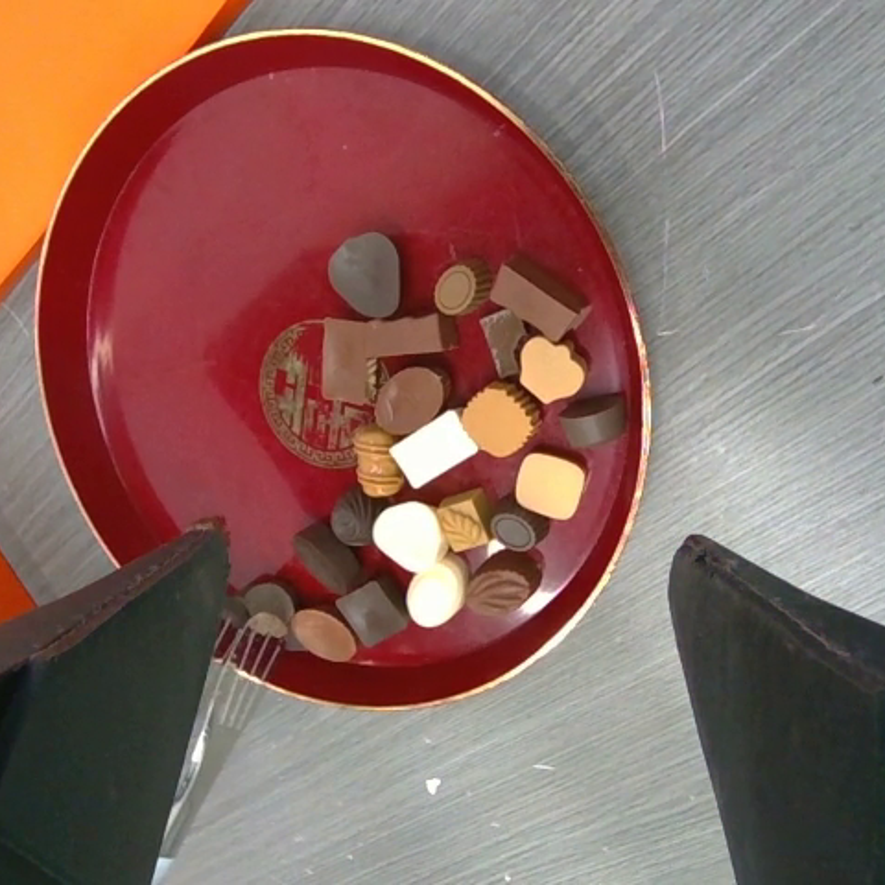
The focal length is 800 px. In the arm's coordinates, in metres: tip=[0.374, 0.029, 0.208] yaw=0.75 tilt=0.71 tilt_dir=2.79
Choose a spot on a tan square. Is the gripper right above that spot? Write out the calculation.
Tan square: pixel (463, 507)
Where the gripper would land: (618, 390)
Offset right in the picture: about -0.062 m
Offset up in the picture: about -0.054 m
Picture right, in the arm's axes = (cos(yaw), sin(yaw)) = (cos(0.75), sin(0.75)) = (0.732, 0.682)
Picture up, in the arm's axes = (-sin(yaw), cos(yaw)) = (-0.682, 0.732)
Move = offset right * picture right + offset up * picture up = -0.062 * (0.732, 0.682) + (-0.054) * (-0.682, 0.732) = (-0.009, -0.082) m
Target = tip + move = (0.374, 0.029) + (-0.009, -0.082) = (0.365, -0.053) m
Distance to move = sqrt((-0.009)^2 + (-0.082)^2) = 0.082 m
Lined up (within 0.02 m)? 0.082 >= 0.02, so no
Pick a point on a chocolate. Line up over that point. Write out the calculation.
Chocolate: pixel (544, 303)
Where the gripper would land: (618, 390)
Offset right in the picture: about -0.027 m
Offset up in the picture: about 0.034 m
Picture right, in the arm's axes = (cos(yaw), sin(yaw)) = (cos(0.75), sin(0.75)) = (0.732, 0.682)
Picture up, in the arm's axes = (-sin(yaw), cos(yaw)) = (-0.682, 0.732)
Move = offset right * picture right + offset up * picture up = -0.027 * (0.732, 0.682) + 0.034 * (-0.682, 0.732) = (-0.043, 0.006) m
Target = tip + move = (0.374, 0.029) + (-0.043, 0.006) = (0.331, 0.035) m
Distance to move = sqrt((-0.043)^2 + 0.006^2) = 0.043 m
Lined up already (within 0.02 m)? 0.043 >= 0.02, so no
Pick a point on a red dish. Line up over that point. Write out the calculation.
Red dish: pixel (306, 139)
Where the gripper would land: (618, 390)
Offset right in the picture: about -0.137 m
Offset up in the picture: about 0.101 m
Picture right, in the arm's axes = (cos(yaw), sin(yaw)) = (cos(0.75), sin(0.75)) = (0.732, 0.682)
Picture up, in the arm's axes = (-sin(yaw), cos(yaw)) = (-0.682, 0.732)
Move = offset right * picture right + offset up * picture up = -0.137 * (0.732, 0.682) + 0.101 * (-0.682, 0.732) = (-0.169, -0.020) m
Target = tip + move = (0.374, 0.029) + (-0.169, -0.020) = (0.205, 0.009) m
Distance to move = sqrt((-0.169)^2 + (-0.020)^2) = 0.170 m
Lined up already (within 0.02 m)? 0.170 >= 0.02, so no
